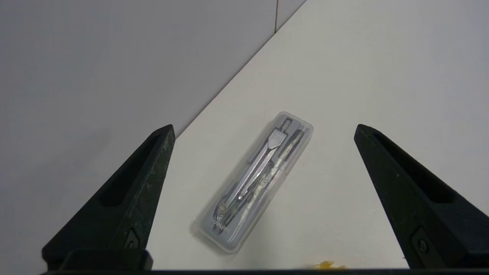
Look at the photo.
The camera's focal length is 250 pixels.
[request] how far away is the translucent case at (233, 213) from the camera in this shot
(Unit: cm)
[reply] About 20.7 centimetres from the camera.
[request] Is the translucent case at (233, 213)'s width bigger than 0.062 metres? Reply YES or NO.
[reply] NO
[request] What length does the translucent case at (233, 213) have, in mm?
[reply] I make the translucent case at (233, 213) about 134 millimetres.
